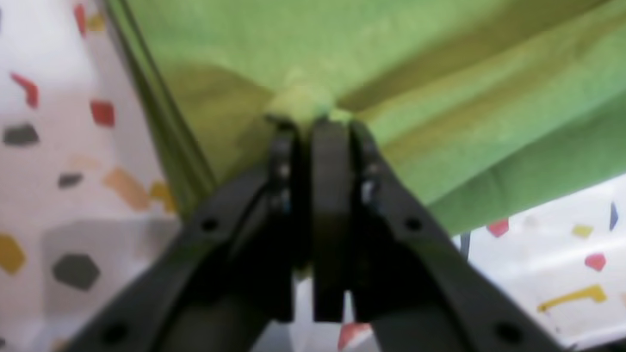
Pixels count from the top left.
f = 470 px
Input: Would you say point (x=622, y=313) is behind point (x=464, y=2), depth-wise, from the camera's view?
Output: yes
Input: What distance is point (x=49, y=19) from the camera at in cm? Answer in a sentence.
Output: That's 14.5 cm.
Input: How much distance separates the camera from point (x=411, y=231) in cm? Tell me briefly.
Output: Estimated at 8.4 cm.
Input: ok so point (x=480, y=291) and point (x=161, y=67), which one is further away from the camera in this shot
Tell me briefly.
Output: Looks like point (x=161, y=67).
Input: What distance is point (x=248, y=243) from the camera at in cm? Tell me briefly.
Output: About 8.5 cm from the camera.
